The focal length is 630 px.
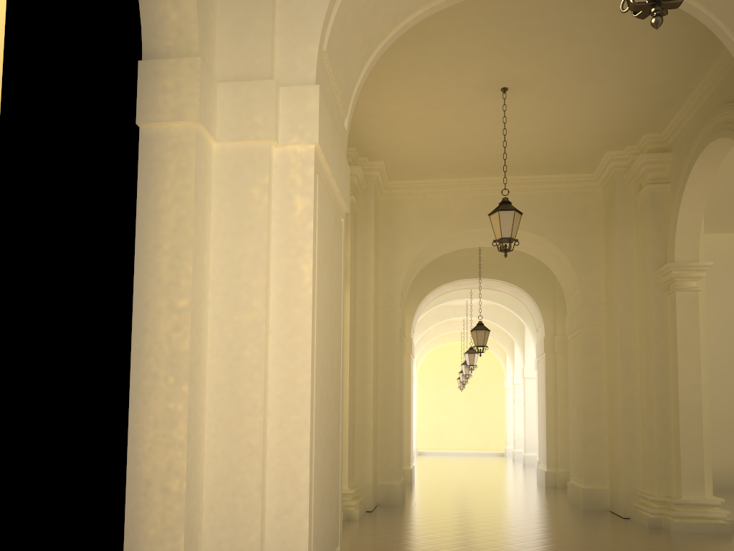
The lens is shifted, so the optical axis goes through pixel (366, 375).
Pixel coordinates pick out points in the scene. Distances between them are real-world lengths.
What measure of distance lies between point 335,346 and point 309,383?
1.04 metres

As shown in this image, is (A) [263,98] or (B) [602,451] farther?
(B) [602,451]

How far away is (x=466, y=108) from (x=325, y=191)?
6.09 meters

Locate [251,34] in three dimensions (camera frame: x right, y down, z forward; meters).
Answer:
(-0.82, -2.41, 4.43)

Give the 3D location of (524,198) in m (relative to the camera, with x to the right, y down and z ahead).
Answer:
(3.19, -3.59, 12.73)

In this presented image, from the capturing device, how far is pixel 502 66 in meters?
8.73

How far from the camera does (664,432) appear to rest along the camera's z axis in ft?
34.0

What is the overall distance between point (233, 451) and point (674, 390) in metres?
8.44

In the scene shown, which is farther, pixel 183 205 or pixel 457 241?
pixel 457 241

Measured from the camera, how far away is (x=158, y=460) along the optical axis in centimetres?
396

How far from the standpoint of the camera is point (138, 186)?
4.12 metres

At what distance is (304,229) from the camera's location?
4381mm

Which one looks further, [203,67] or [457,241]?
[457,241]

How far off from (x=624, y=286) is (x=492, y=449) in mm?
27336

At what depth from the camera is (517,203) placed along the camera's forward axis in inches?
501

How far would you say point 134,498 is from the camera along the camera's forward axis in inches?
156

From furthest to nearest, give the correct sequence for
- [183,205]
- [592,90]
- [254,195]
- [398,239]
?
1. [398,239]
2. [592,90]
3. [254,195]
4. [183,205]

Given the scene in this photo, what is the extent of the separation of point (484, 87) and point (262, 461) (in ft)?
24.4

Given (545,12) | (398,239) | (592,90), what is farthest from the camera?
(398,239)

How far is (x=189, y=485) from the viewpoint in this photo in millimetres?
3989

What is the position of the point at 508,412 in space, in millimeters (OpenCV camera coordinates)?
(7488, 1963, 33204)

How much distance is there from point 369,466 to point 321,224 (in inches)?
299

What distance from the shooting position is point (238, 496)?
4190mm
